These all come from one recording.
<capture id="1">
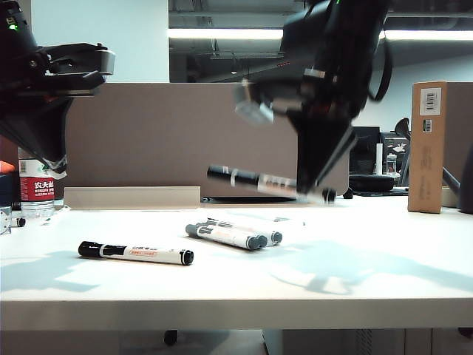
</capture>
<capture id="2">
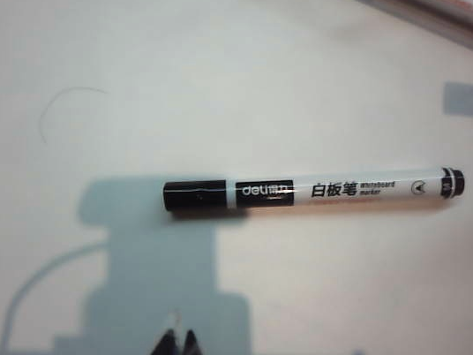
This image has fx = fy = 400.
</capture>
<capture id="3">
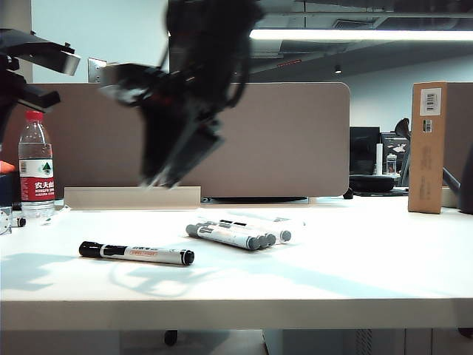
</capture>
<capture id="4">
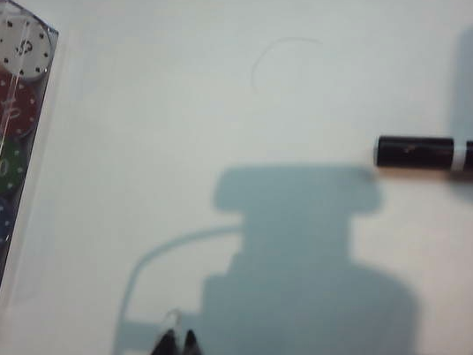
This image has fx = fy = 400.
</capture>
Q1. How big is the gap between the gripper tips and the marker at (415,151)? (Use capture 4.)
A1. ~14.0 centimeters.

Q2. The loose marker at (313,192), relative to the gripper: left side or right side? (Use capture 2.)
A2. Right.

